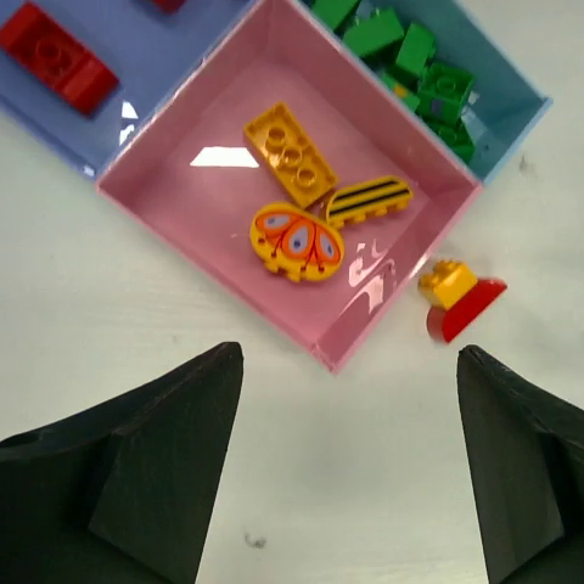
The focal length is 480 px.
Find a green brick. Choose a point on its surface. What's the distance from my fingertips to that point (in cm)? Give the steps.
Where the fingertips would meet: pixel (346, 353), depth ≈ 14.9 cm
Green brick: pixel (445, 88), depth ≈ 32.6 cm
Ahead = object depth − fingertip depth = 32.6 − 14.9 = 17.7 cm
Right of the fingertips ≈ 6.2 cm
Down from the fingertips ≈ -16.2 cm
Straight-line distance = √(ahead² + right² + down²) = √(17.7² + 6.2² + (-16.2)²) = 24.8 cm
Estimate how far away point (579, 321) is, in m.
0.40
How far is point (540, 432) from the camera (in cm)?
8.0
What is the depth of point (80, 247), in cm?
30.7
